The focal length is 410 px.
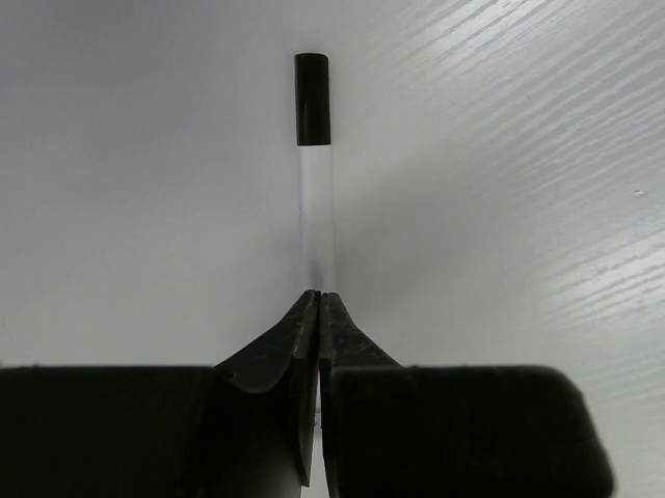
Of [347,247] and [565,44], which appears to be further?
[347,247]

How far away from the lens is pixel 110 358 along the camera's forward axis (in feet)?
0.683

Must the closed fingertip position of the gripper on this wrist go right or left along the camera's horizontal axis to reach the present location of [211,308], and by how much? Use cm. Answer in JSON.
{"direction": "left", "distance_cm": 5.0}

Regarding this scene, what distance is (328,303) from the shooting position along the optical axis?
127 millimetres

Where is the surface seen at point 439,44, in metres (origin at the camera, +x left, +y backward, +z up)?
(-0.033, -0.128, 0.067)

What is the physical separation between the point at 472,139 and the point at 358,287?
0.068 m

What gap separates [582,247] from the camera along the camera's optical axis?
136 millimetres

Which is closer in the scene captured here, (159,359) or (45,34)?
(45,34)

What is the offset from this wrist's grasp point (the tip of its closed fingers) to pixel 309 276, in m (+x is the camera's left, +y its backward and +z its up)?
(0.005, -0.013, 0.008)

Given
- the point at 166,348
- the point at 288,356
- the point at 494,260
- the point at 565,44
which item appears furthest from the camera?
the point at 166,348

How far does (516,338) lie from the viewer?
0.151 m

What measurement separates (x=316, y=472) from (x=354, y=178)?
14.3cm

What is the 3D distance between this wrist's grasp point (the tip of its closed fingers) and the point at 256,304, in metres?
0.039

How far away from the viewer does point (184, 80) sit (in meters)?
0.153

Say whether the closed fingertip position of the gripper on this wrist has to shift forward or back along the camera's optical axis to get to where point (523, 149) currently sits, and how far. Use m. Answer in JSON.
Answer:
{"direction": "back", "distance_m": 0.018}

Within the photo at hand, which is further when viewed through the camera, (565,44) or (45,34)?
(45,34)

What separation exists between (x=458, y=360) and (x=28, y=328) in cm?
22.2

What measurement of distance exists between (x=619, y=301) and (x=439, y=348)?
0.064 metres

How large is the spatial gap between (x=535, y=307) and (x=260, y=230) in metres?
0.108

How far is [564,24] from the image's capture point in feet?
0.389

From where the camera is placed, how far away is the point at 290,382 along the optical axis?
0.080 m

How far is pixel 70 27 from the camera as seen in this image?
15.8cm

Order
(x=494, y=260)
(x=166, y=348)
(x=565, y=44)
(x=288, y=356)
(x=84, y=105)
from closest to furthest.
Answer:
(x=288, y=356), (x=565, y=44), (x=494, y=260), (x=84, y=105), (x=166, y=348)

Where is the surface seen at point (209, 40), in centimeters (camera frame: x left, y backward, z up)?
(4.6, -14.6, 7.8)

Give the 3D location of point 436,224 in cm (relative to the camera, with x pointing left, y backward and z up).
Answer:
(-3.6, -14.6, 1.1)

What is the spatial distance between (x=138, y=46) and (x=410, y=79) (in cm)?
10.4

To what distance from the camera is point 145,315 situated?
193mm
